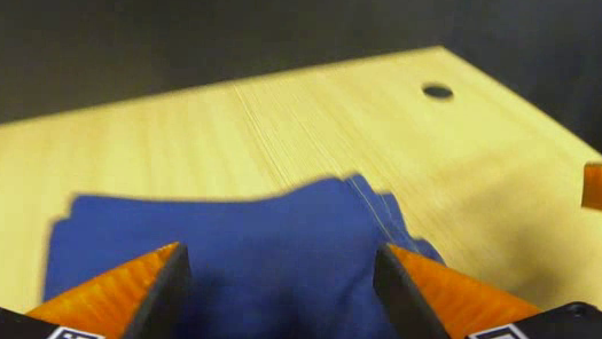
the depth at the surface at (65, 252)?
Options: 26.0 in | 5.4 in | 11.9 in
11.9 in
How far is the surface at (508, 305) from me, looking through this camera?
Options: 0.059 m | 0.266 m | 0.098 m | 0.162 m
0.098 m
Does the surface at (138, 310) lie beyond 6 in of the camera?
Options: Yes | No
No
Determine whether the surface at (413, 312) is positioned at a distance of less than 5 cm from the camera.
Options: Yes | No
No
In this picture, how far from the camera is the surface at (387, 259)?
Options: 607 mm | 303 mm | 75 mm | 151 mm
151 mm
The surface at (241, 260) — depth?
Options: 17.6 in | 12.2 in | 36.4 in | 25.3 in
12.2 in
